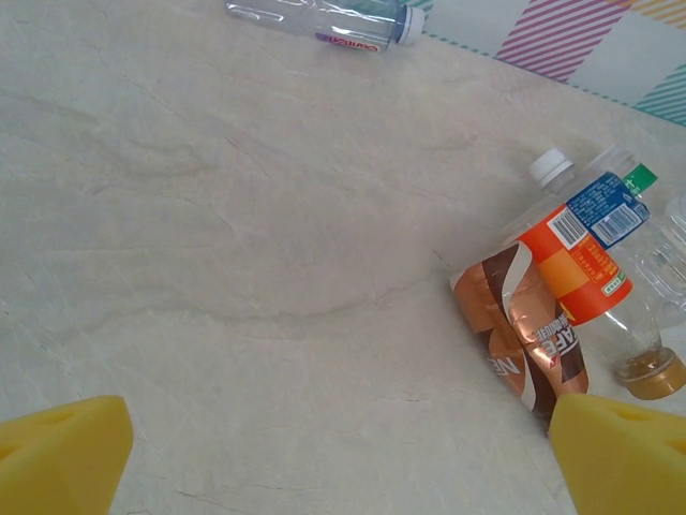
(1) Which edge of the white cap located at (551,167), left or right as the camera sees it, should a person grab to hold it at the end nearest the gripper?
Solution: left
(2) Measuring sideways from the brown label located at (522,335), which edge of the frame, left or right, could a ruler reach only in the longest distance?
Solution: left
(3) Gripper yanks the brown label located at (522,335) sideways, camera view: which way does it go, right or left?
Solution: left
